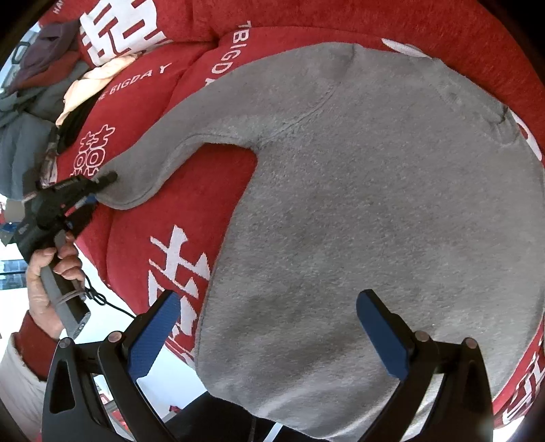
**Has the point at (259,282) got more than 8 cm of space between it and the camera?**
Yes

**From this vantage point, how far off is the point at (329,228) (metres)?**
I'd say 0.156 m.

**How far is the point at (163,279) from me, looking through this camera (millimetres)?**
216 mm, roughly.

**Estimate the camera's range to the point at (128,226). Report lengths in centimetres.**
24.9 cm, roughly.

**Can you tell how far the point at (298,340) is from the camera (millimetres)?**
155 mm.

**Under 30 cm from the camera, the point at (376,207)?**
Yes

